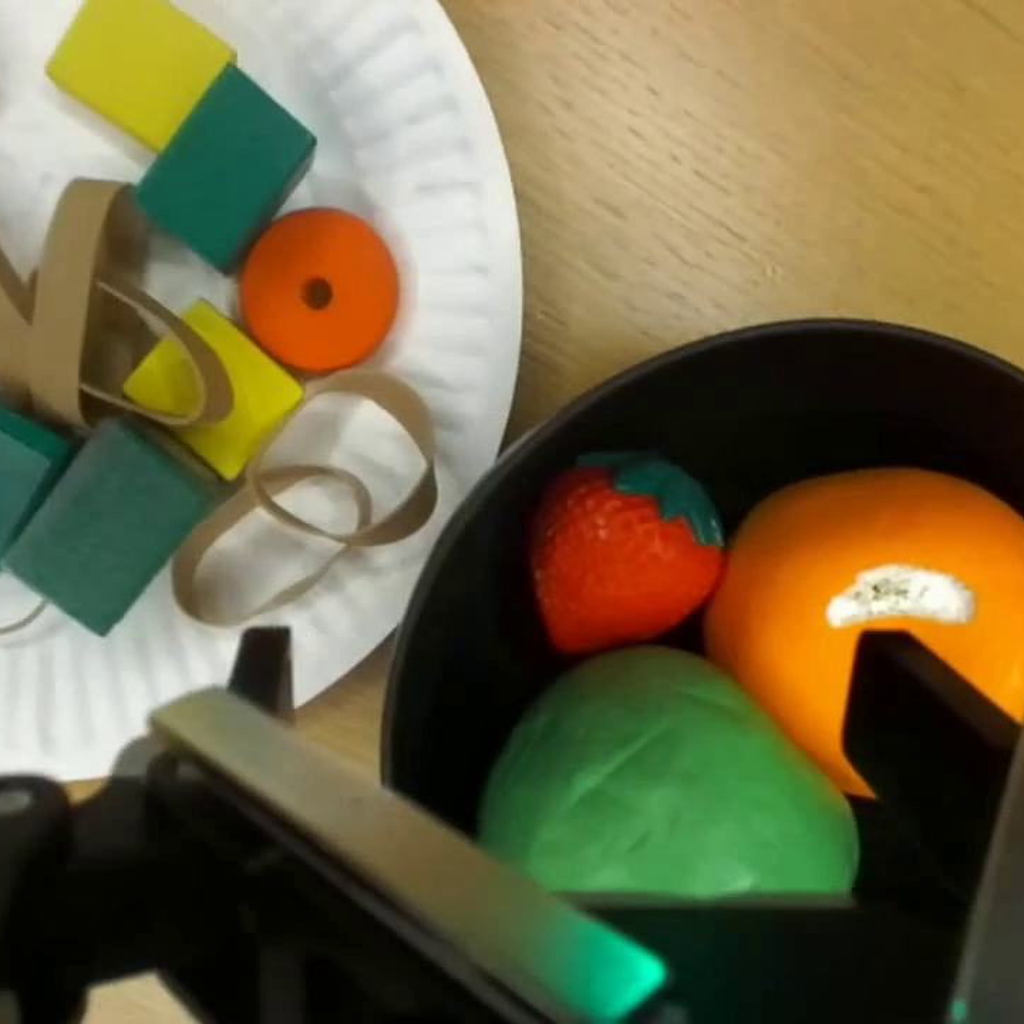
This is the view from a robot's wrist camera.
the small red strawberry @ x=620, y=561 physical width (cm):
4.2
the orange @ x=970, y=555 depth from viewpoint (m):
0.208
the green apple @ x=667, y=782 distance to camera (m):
0.198
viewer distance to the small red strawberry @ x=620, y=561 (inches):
8.7
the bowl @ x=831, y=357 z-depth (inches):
8.3
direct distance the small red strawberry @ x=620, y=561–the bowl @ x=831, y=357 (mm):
59
